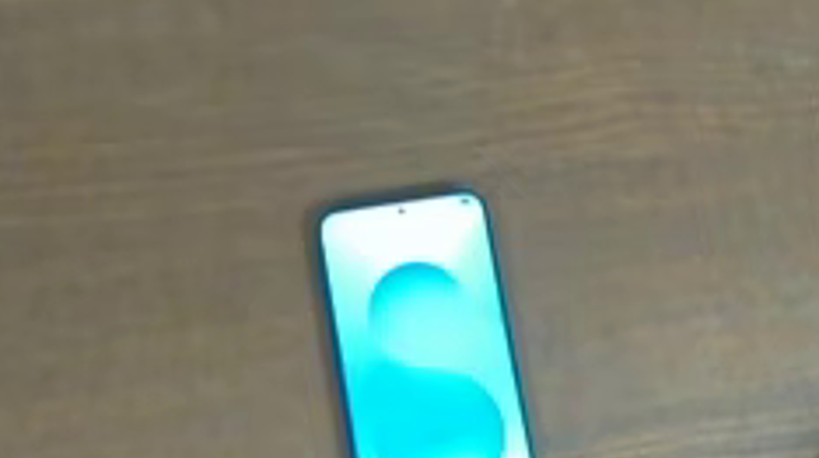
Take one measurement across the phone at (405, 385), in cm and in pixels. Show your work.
True size ≈ 7.3 cm
Opposite edges: (345, 397), (514, 366)
Size in pixels = √((514 − 345)² + (397 − 366)²) = 172 px
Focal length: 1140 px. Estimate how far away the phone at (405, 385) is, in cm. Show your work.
Depth = focal length × true size / size in pixels = 1140 × 7.3 / 172 = 48.4 cm
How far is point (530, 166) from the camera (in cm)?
52.5
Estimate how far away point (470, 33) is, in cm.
53.5
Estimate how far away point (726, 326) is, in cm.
52.3
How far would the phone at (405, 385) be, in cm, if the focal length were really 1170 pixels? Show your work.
Depth = focal length × true size / size in pixels = 1170 × 7.3 / 172 = 49.7 cm
